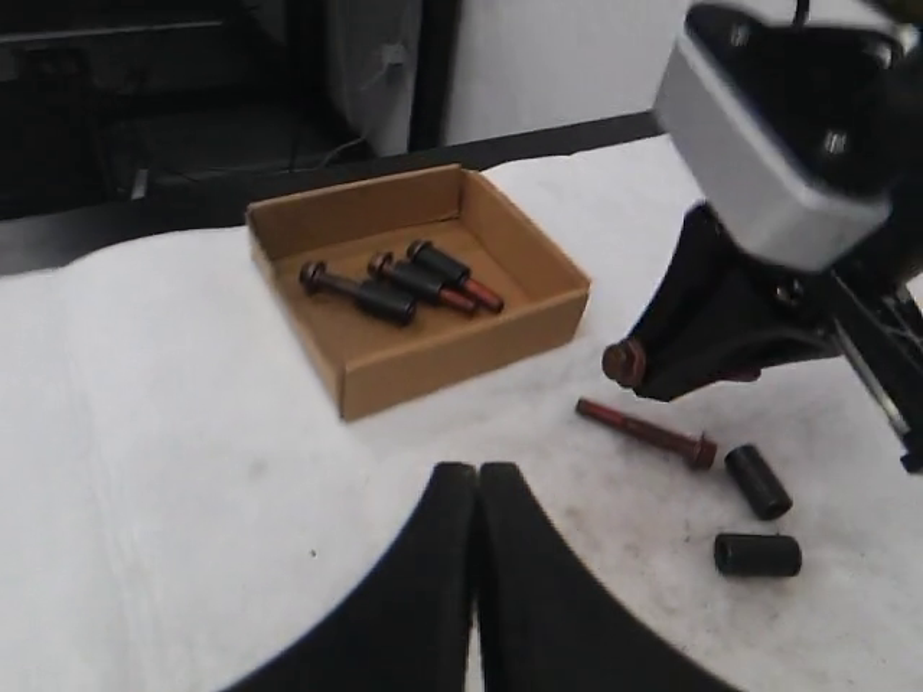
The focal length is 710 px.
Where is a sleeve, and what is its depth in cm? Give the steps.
Position in the image: (757, 480)
Endpoints: (742, 492), (773, 472)
Apparent span = sqrt((773 - 742)^2 + (492 - 472)^2) = 37 px
Real span: about 1.8 cm
Depth = focal length * real span / apparent span = 710 * 1.8 / 37 = 34.5 cm
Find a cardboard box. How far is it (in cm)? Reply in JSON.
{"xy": [463, 348], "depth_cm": 37.5}
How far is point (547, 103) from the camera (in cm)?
123.0
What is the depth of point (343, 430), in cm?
36.3
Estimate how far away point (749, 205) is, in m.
0.180
